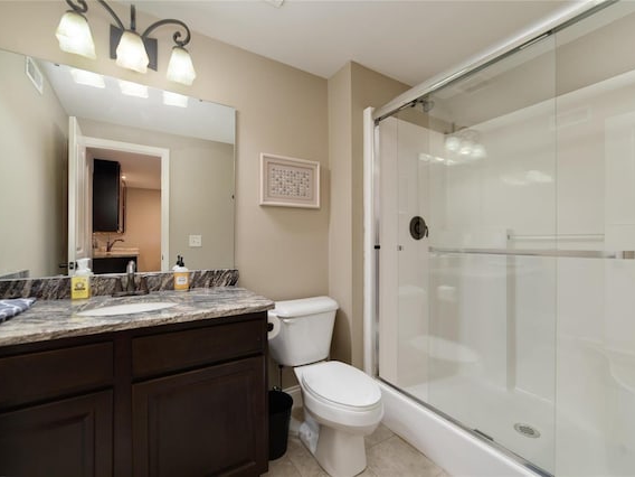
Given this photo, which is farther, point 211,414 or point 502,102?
point 502,102

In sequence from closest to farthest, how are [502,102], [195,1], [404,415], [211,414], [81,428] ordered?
1. [81,428]
2. [211,414]
3. [195,1]
4. [404,415]
5. [502,102]

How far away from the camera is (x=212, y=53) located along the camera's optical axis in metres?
1.65

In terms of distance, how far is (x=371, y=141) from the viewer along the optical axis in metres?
1.93

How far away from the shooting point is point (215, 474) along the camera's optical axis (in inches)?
43.7

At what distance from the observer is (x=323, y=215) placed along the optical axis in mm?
2053

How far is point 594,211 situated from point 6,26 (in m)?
3.02

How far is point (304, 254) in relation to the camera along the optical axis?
1974 mm

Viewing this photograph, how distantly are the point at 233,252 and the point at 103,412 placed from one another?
959 mm

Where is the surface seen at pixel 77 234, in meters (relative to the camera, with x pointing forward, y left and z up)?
(1.34, 1.17, 0.02)

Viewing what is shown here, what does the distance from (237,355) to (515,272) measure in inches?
73.7

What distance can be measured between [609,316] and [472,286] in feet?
2.34

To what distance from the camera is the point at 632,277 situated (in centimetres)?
145

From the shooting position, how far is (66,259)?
1304mm

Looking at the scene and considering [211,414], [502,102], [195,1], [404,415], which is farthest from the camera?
[502,102]

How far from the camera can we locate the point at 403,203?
2072 millimetres

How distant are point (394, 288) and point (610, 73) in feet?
5.45

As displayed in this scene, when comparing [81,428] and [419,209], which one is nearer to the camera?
[81,428]

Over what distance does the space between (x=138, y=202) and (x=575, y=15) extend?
6.82ft

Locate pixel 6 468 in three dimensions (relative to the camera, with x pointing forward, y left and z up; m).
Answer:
(0.79, 0.90, -0.66)

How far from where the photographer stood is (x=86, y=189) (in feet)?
4.39

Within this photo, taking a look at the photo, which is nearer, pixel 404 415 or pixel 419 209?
pixel 404 415

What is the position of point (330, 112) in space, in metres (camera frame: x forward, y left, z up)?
(2.07, -0.09, 0.93)
